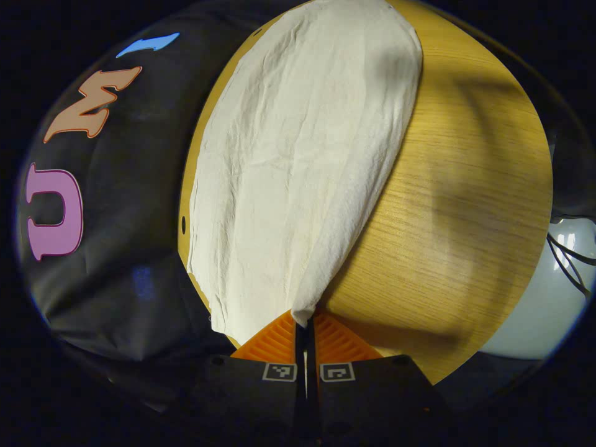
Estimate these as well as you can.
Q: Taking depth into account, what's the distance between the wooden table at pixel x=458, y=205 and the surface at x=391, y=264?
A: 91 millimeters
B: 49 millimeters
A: B
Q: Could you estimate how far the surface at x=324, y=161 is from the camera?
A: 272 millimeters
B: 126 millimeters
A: B
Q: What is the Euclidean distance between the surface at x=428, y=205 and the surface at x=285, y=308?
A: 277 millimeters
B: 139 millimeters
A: B
